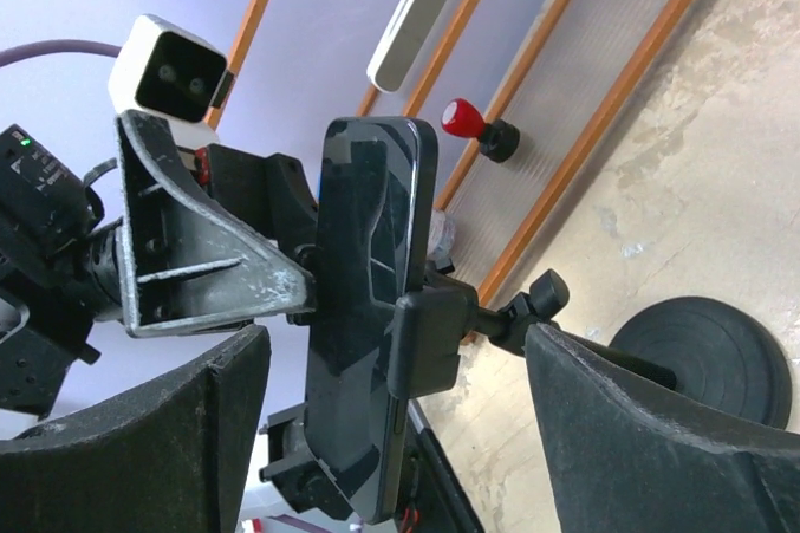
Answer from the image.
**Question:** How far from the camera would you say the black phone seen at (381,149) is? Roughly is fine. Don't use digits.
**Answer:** seven inches

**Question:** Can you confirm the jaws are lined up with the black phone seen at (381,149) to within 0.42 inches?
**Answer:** no

